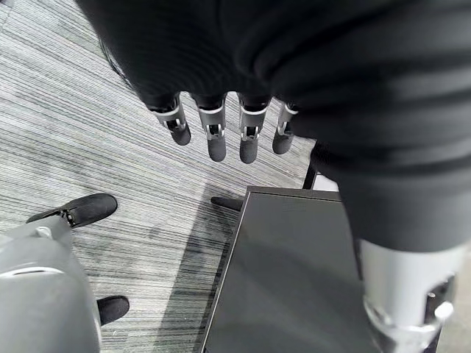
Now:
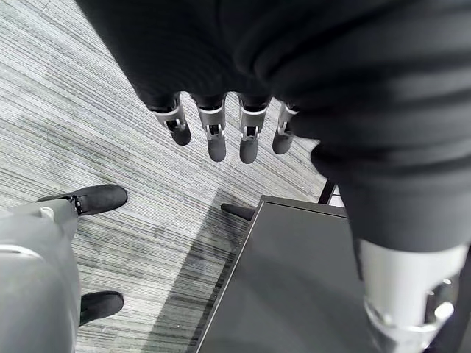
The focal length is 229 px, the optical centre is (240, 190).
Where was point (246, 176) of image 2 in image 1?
[232, 167]
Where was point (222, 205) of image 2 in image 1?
[212, 199]
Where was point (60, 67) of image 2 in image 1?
[30, 82]
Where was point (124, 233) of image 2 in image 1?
[119, 239]
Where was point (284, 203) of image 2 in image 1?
[272, 192]
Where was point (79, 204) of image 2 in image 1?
[70, 217]
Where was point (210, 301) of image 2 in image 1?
[212, 290]
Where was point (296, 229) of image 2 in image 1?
[283, 214]
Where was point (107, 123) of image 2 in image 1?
[85, 133]
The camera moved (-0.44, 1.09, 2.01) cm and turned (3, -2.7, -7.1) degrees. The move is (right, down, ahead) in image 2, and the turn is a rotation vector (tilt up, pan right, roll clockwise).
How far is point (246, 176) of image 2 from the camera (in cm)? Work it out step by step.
Same point in image 1: (232, 167)
Lens distortion: small
With the camera's turn undone = (232, 167) rotated by (-3, 2.7, 7.1) degrees = (245, 179)
Shift in y = 179 - 176 = 3 px, too small to triangulate
Estimated depth ≈ 75.5 cm
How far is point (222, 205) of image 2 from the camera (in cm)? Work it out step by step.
Same point in image 1: (212, 199)
Lens distortion: small
With the camera's turn undone = (212, 199) rotated by (-3, 2.7, 7.1) degrees = (221, 208)
Shift in y = 208 - 205 = 3 px, too small to triangulate
Estimated depth ≈ 70.9 cm
